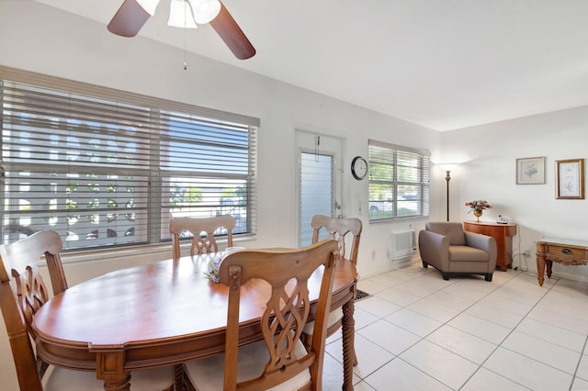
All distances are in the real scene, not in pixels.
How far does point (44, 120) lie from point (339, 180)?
2871 mm

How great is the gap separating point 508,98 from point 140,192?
4.42 m

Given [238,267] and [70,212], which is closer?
[238,267]

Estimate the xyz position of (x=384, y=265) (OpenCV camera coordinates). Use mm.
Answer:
(1410, 1095, 3850)

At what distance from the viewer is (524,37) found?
1.97 meters

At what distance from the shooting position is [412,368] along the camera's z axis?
70.2 inches

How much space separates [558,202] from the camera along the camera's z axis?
369cm

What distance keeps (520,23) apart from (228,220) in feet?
8.80

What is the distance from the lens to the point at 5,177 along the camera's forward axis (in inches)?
60.7

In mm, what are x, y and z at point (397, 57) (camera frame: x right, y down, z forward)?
(954, -1277, 2281)

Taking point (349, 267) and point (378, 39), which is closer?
point (349, 267)

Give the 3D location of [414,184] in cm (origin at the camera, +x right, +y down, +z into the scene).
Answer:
(219, -21, 447)

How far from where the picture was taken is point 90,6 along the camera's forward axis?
1.67 metres

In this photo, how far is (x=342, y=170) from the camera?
3371 millimetres

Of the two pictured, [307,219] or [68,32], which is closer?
[68,32]

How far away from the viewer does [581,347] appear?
2.00 m

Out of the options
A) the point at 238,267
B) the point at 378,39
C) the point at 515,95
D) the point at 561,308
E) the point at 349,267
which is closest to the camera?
the point at 238,267

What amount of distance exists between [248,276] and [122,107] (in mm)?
1896

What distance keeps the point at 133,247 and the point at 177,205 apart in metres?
0.46

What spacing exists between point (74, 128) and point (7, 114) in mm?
322

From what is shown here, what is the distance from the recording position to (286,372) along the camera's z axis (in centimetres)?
94

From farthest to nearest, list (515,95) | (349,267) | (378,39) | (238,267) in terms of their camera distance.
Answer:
1. (515,95)
2. (378,39)
3. (349,267)
4. (238,267)

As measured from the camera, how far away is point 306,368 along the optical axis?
1.02 m
